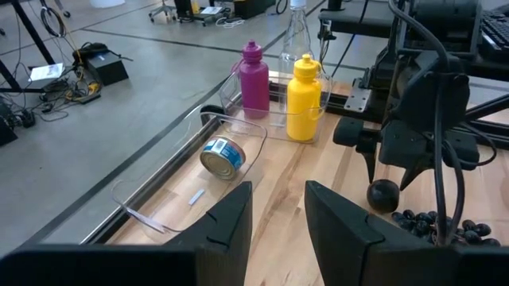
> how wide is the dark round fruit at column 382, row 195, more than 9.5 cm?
No
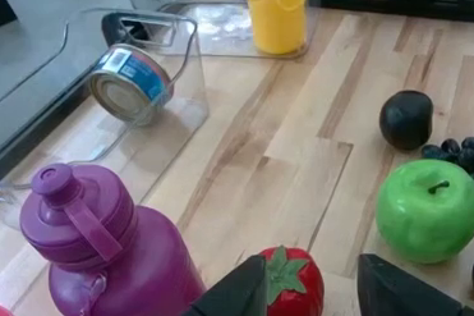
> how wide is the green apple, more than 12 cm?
No
